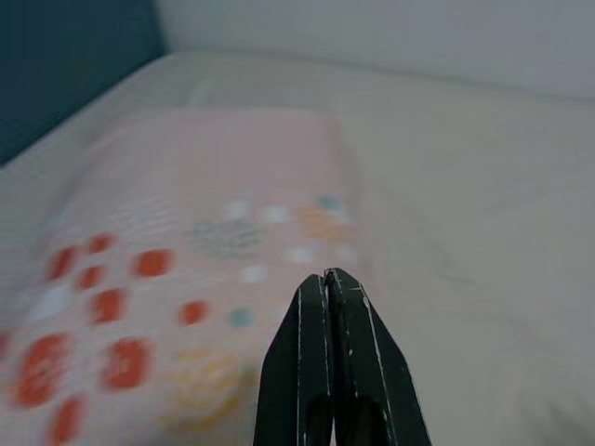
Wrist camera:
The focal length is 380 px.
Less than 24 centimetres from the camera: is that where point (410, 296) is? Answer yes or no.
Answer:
No
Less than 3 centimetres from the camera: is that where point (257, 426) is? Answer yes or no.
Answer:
No
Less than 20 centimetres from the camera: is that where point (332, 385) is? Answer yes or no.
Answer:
Yes
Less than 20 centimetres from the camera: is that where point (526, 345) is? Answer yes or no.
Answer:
No
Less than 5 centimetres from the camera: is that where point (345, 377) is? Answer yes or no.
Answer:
No
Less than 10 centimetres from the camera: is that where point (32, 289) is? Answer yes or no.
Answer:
No
